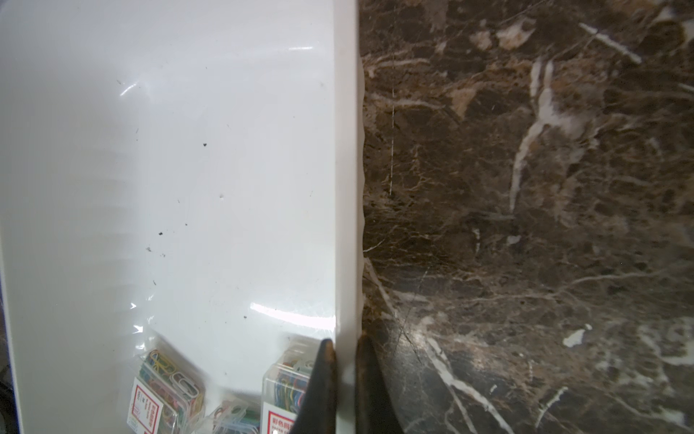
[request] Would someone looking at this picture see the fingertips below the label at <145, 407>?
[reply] No
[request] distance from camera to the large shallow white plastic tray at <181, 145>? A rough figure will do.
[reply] ~170 mm
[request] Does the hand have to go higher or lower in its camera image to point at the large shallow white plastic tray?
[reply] Up
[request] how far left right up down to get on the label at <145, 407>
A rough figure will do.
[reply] Left 153 mm / down 116 mm
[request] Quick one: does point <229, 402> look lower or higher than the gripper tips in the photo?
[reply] Lower
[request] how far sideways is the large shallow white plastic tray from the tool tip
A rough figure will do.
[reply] Left 116 mm
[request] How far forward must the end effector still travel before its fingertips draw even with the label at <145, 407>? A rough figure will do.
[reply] ~40 mm
